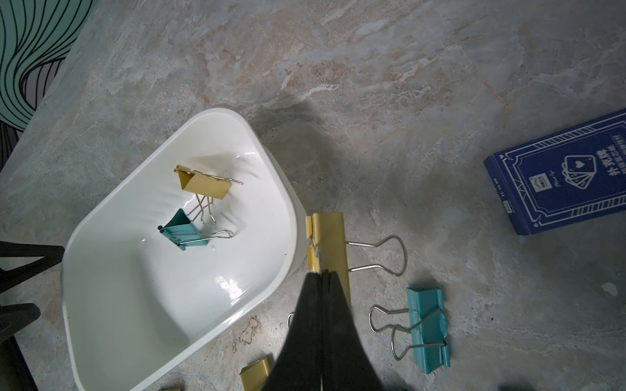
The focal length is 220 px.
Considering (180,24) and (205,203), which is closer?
(205,203)

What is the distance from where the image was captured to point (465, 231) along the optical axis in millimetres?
175

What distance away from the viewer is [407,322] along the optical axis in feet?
0.57

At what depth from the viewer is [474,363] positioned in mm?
156

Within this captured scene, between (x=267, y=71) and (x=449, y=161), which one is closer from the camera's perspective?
(x=449, y=161)

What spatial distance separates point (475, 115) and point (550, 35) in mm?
90

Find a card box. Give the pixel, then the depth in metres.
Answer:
(558, 175), 0.153 metres

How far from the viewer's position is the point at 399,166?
0.20m

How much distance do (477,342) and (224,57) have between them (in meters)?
0.39

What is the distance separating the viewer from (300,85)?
0.25m

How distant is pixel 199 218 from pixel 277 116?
0.469ft

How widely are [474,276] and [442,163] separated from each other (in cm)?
8.7

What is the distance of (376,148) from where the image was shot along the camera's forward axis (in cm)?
21.1

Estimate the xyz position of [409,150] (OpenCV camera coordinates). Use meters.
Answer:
(0.083, -0.036, 0.201)

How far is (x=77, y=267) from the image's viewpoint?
0.23m

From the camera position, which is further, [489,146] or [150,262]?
[150,262]

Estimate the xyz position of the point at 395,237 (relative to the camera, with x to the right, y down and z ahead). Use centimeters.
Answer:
(6.6, 3.5, 18.9)

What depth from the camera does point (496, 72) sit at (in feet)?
0.64
